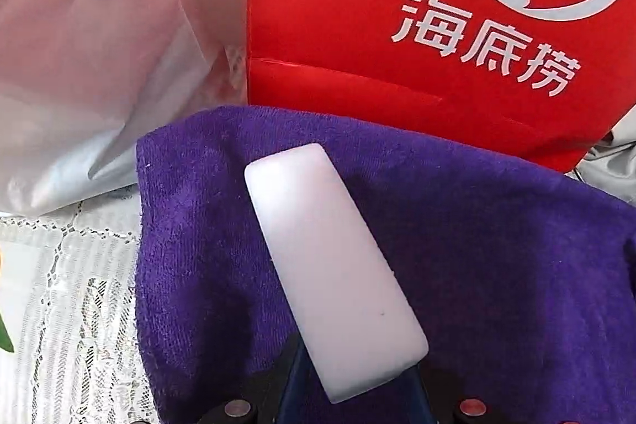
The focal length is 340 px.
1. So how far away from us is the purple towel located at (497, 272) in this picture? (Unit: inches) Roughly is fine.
approximately 7 in
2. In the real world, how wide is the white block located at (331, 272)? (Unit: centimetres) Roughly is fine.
approximately 3 cm
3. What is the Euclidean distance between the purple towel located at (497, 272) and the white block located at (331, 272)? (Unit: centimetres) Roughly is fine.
approximately 12 cm
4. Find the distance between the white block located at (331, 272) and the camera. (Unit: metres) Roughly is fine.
approximately 0.10 m
